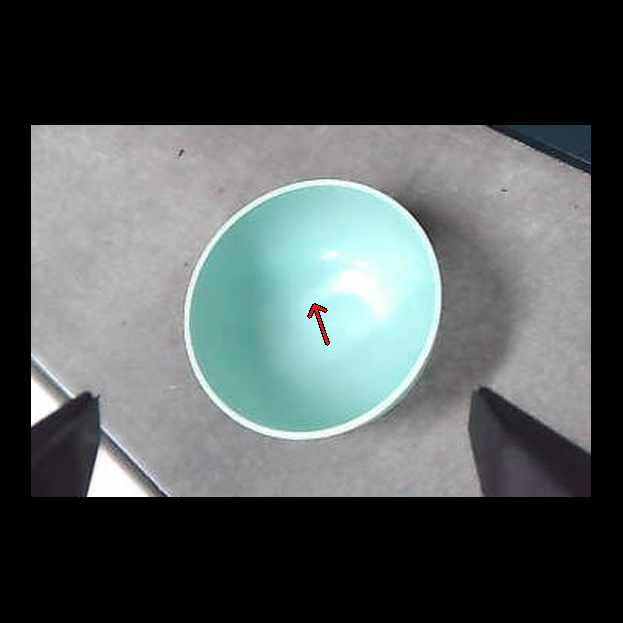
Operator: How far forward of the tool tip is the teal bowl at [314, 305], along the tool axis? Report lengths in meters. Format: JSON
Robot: {"value_m": 0.228}
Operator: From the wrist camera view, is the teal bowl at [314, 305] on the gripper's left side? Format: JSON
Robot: {"value": false}
